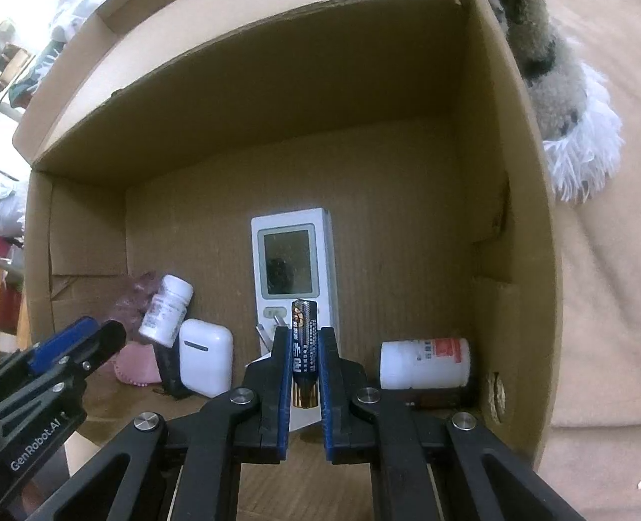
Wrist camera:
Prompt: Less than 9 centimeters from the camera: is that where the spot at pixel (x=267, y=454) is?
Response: yes

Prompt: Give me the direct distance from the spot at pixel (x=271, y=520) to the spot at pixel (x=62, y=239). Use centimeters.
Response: I'd say 23.0 centimeters.

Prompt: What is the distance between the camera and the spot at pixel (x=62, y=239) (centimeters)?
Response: It's 17.3 centimeters away.

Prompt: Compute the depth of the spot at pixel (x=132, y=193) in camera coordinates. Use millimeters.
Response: About 235 millimeters.

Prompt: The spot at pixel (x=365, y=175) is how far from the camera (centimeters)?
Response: 17.6 centimeters, roughly.

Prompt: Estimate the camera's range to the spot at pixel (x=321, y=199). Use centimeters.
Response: Approximately 18.4 centimeters.

